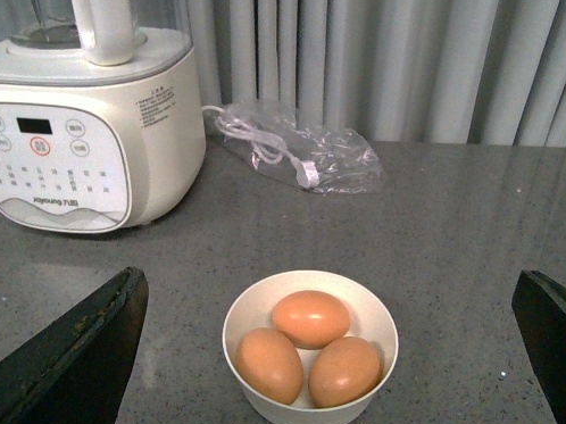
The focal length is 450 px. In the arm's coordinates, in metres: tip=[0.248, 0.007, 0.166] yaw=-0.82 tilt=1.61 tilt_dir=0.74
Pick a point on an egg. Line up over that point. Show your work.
Egg: at (347, 368)
Going straight down, the gripper lands: below the image
Offset right in the image ≈ 0.028 m
Offset up in the image ≈ 0.118 m
Image right, in the arm's axes = (cos(yaw), sin(yaw)) = (cos(-0.82), sin(-0.82)) = (0.682, -0.731)
Image up, in the arm's axes = (-sin(yaw), cos(yaw)) = (0.731, 0.682)
Move = offset right × image right + offset up × image up = 0.028 × (0.682, -0.731) + 0.118 × (0.731, 0.682) = (0.105, 0.060) m
New position = tip + move = (0.248, 0.007) + (0.105, 0.060) = (0.353, 0.067) m
Length of the move = √(0.105² + 0.060²) = 0.121 m
Lined up before the move (within 0.02 m)? 0.121 ≥ 0.02, so no
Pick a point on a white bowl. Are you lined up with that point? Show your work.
White bowl: at (251, 312)
Going straight down, the gripper lands: below the image
Offset right in the image ≈ -0.036 m
Offset up in the image ≈ 0.174 m
Image right, in the arm's axes = (cos(yaw), sin(yaw)) = (cos(-0.82), sin(-0.82)) = (0.682, -0.731)
Image up, in the arm's axes = (-sin(yaw), cos(yaw)) = (0.731, 0.682)
Move = offset right × image right + offset up × image up = -0.036 × (0.682, -0.731) + 0.174 × (0.731, 0.682) = (0.103, 0.145) m
New position = tip + move = (0.248, 0.007) + (0.103, 0.145) = (0.351, 0.152) m
Length of the move = √(0.103² + 0.145²) = 0.178 m
Lined up (within 0.02 m)? 0.178 ≥ 0.02, so no
